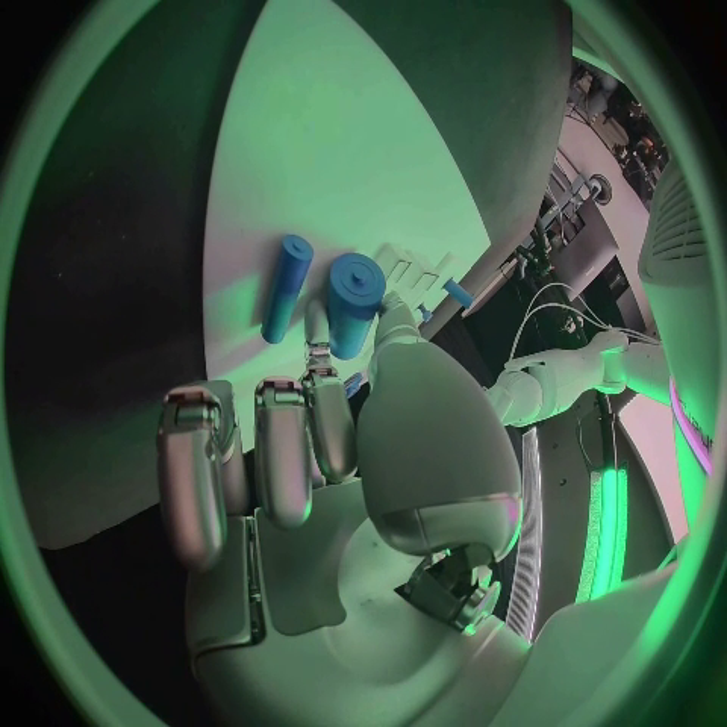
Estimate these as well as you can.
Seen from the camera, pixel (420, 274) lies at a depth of 6.1 inches.
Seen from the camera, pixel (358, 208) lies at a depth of 3.6 inches.
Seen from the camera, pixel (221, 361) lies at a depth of 4.4 inches.
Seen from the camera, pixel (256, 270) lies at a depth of 3.3 inches.
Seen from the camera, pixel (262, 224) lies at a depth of 2.7 inches.
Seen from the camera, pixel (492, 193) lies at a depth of 6.2 inches.
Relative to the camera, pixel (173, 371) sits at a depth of 3.5 inches.
